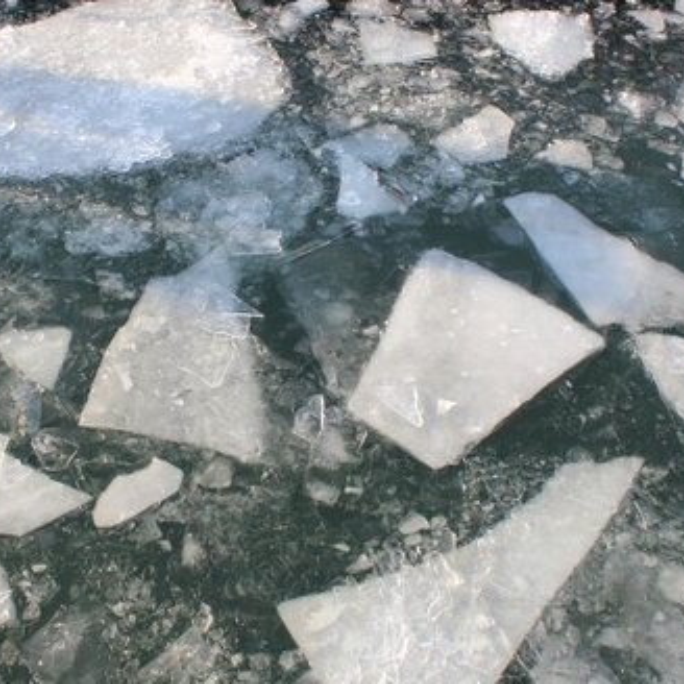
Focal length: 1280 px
How broad is the white ice chunk at (461, 357)?
[A] 63 cm
[B] 133 cm
[C] 282 cm
A

How far back from the lens is the white ice chunk at (461, 357)?
[A] 92 cm
[B] 726 cm
[C] 365 cm
[D] 183 cm
C

